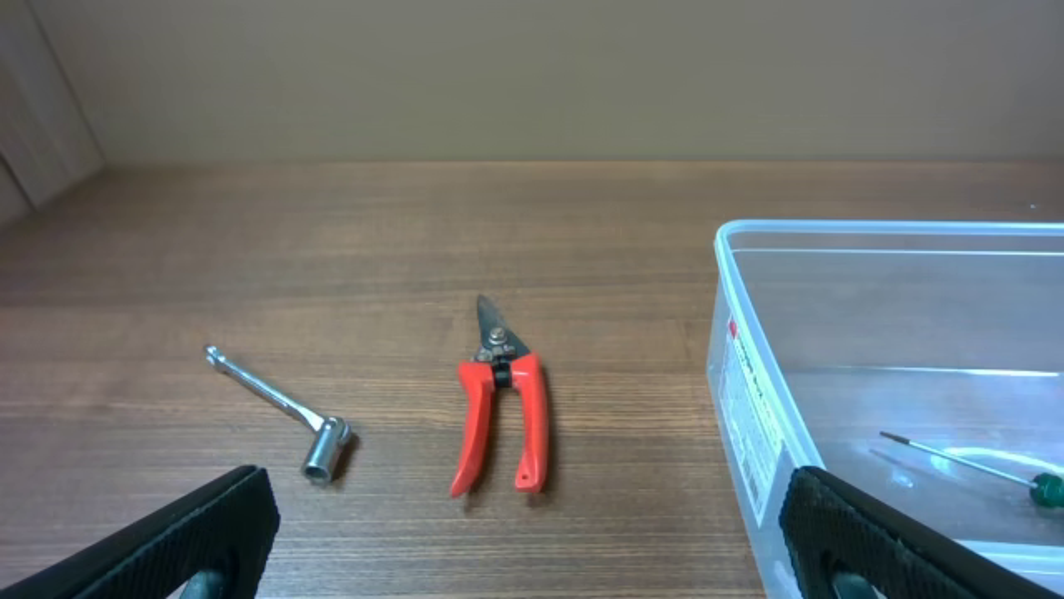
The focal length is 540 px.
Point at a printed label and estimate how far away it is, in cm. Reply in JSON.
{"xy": [748, 396], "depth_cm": 22.1}
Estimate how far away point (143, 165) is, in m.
0.644
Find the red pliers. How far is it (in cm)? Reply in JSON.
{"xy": [504, 366], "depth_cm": 33.8}
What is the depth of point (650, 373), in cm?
34.2
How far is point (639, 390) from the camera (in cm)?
33.2
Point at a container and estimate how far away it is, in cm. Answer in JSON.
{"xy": [888, 321], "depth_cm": 31.1}
